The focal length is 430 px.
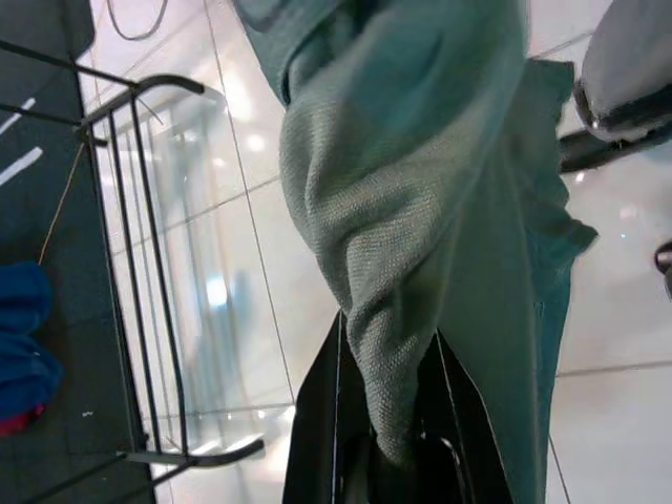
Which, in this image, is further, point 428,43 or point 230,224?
point 230,224

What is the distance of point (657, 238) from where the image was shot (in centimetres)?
61.5

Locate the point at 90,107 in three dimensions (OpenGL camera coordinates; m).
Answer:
(-0.706, 0.407, -1.207)

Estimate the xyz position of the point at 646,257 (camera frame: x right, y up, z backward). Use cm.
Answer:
(45.1, -1.1, -62.1)

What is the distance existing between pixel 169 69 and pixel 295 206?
115.5cm

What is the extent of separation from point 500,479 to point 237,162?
995mm

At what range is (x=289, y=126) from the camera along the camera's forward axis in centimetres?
8.3

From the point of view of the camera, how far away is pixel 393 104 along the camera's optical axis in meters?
0.081

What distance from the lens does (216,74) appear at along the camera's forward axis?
3.298 feet

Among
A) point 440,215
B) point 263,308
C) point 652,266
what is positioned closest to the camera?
point 440,215

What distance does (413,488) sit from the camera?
2.59 inches

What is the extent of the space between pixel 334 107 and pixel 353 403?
0.168 feet

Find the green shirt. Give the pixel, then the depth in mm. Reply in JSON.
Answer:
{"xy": [420, 264], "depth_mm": 71}

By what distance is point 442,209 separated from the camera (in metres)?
0.072

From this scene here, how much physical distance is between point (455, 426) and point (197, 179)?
1.064 metres

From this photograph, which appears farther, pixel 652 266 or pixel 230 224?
pixel 230 224

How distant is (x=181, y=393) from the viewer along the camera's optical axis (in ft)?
3.550

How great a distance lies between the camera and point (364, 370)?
0.069 m
